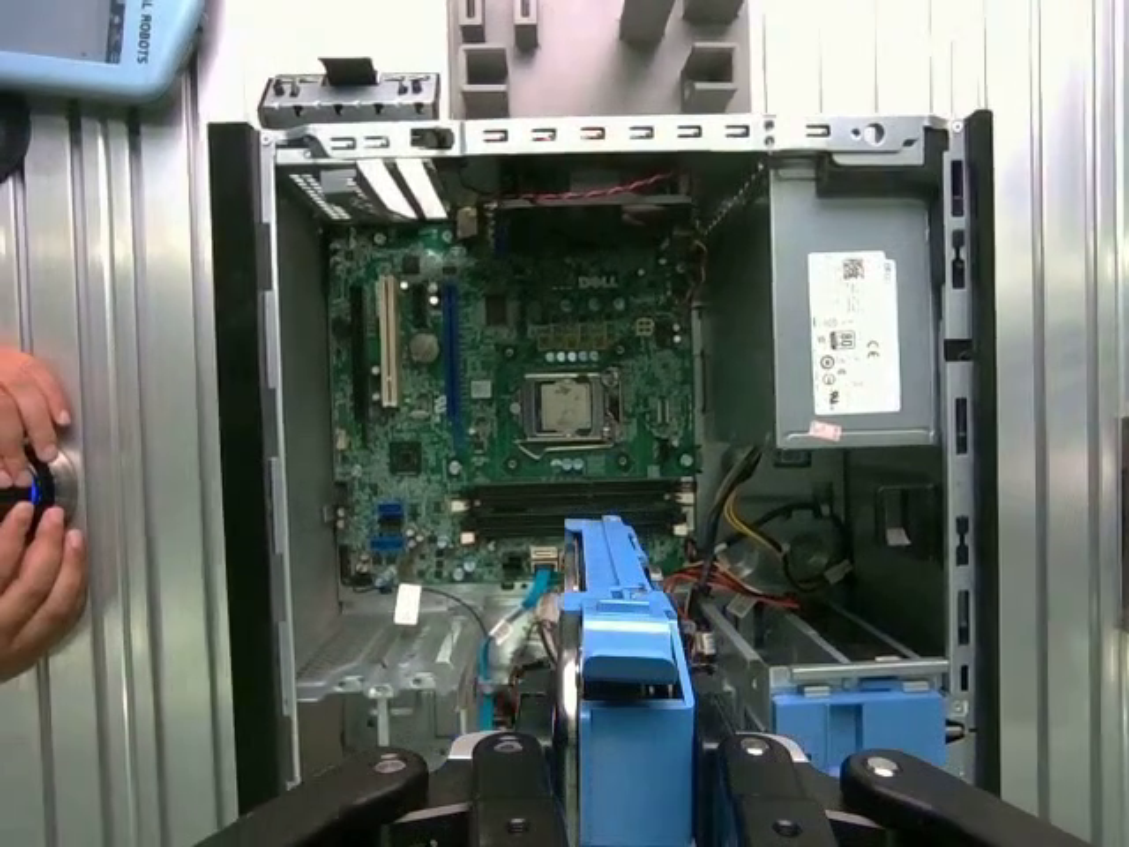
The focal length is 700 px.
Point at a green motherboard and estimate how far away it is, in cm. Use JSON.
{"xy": [515, 380], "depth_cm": 47.2}
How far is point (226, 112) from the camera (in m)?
0.48
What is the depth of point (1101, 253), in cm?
49.6
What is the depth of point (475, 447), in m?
0.47
